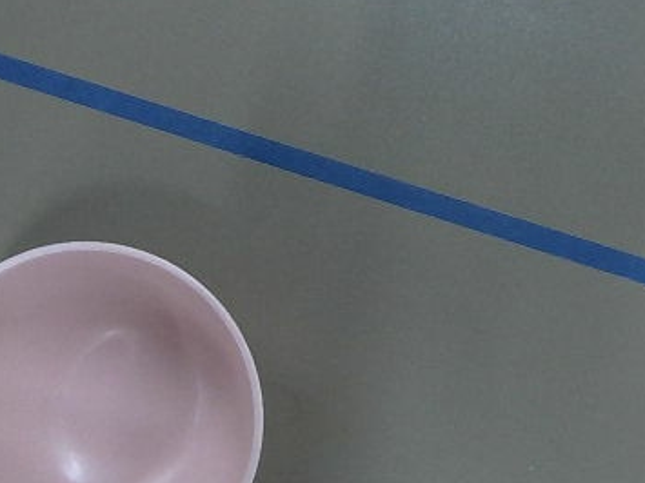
Q: Can you tell how far the spot at 151,178 is from the camera in cm?
A: Around 35.1 centimeters
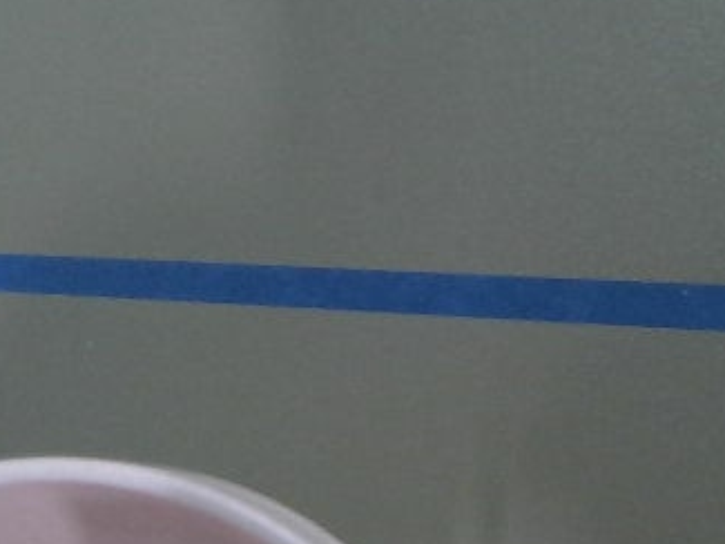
Q: Can you tell how far the spot at 43,542 is from the camera in cm?
A: Around 18.5 centimeters
